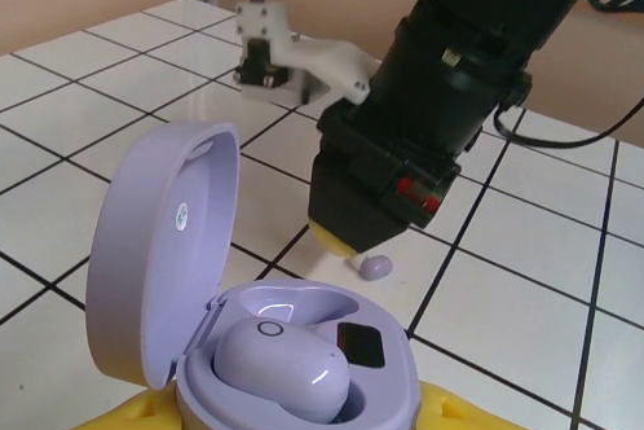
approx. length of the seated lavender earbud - 21 mm.
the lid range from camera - 72 mm.
